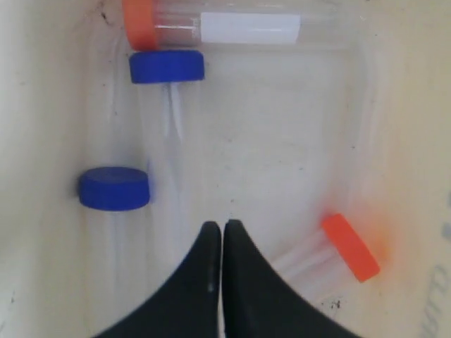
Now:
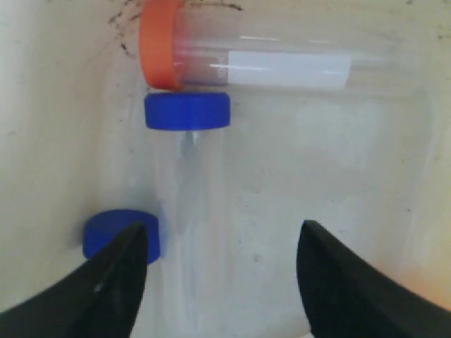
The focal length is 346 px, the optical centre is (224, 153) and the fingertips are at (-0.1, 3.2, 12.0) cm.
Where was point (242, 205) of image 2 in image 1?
[218, 153]
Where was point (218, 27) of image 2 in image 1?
out of view
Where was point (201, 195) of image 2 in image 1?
[183, 145]
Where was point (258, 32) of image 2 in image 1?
out of view
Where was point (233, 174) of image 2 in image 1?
[209, 125]
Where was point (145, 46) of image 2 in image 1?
[129, 11]
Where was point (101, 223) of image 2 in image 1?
[94, 177]
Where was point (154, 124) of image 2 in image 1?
[140, 78]
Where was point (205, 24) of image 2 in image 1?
out of view
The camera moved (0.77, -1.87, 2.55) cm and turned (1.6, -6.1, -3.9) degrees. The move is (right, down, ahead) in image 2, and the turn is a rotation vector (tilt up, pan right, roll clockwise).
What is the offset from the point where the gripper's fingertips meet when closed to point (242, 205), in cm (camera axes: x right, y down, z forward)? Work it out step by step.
Match in image 1: (218, 153)
Lens distortion: small
Without the rotation = (218, 153) rotated by (-1.6, 6.1, 3.9) degrees = (255, 164)
Parallax in y = 164 - 205 = -41 px
Pixels from centre = 164 - 153 = 11 px
Depth = (focal length * move down - pixels from centre * move ahead) / parallax = (346 * (-1.87) - 11 * 2.55) / (-41) = (-647.02 - 28.05) / (-41) = -675.07 / (-41) = 16.5 cm
Right of the camera = (x - centre x) * depth / focal length = (242 - 224) * 16.5 / 346 = 0.9 cm
Down from the camera = (y - centre y) * depth / focal length = (205 - 153) * 16.5 / 346 = 2.5 cm
From the fingertips = (right, down, depth) - fingertips = (0.9, 2.5, 16.5) - (-0.1, 3.2, 12.0) = (1.0, -0.7, 4.5) cm
Between the fingers? no
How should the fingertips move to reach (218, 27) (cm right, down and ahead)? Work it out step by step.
Match in image 1: out of view, so can't triangulate
Depth by eye ≈ 14.0 cm
Right of the camera = (x - centre x) * depth / focal length = (218 - 224) * 14.0 / 346 = -0.2 cm
Down from the camera = (y - centre y) * depth / focal length = (27 - 153) * 14.0 / 346 = -5.1 cm
From the fingertips = (right, down, depth) - fingertips = (-0.2, -5.1, 14.0) - (-0.1, 3.2, 12.0) = (-0.1, -8.3, 2.0) cm
Between the fingers? no
